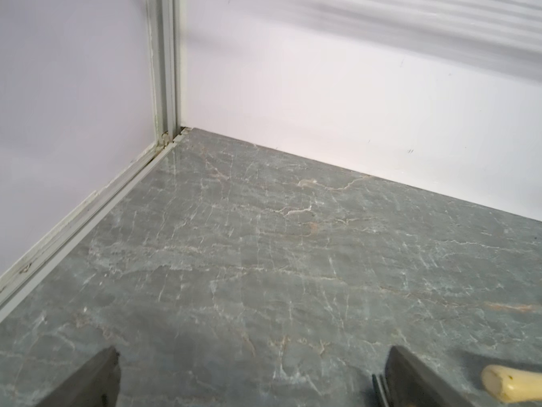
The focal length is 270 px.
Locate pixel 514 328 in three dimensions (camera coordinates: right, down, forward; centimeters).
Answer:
(23.1, 11.2, 27.8)

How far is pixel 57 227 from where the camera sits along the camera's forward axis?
27.2 cm

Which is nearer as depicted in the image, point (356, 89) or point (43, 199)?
point (43, 199)

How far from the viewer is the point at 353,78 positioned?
1.340 feet

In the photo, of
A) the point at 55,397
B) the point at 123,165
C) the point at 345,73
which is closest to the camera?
the point at 55,397

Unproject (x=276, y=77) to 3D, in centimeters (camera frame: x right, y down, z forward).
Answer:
(0.6, -18.0, 42.1)

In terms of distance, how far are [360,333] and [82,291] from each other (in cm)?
23.6

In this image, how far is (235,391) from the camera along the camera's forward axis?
0.602 ft

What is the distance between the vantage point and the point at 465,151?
438mm

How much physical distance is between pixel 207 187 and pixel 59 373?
0.226m

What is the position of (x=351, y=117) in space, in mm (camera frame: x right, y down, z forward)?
(123, -125, 435)

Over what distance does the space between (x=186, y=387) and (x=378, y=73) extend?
1.377ft

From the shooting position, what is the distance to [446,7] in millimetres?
357

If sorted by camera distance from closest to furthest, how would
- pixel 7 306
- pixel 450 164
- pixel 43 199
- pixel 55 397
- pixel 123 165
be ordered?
pixel 55 397 → pixel 7 306 → pixel 43 199 → pixel 123 165 → pixel 450 164

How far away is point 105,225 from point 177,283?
0.345ft

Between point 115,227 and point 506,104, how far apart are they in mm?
518

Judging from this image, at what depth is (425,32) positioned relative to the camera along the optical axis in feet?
1.220

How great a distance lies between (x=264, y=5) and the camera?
0.378 meters

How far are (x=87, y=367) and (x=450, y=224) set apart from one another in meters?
0.432

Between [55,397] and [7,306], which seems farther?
[7,306]

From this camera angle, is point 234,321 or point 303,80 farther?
point 303,80

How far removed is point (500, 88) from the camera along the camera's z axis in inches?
15.44

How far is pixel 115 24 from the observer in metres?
0.313
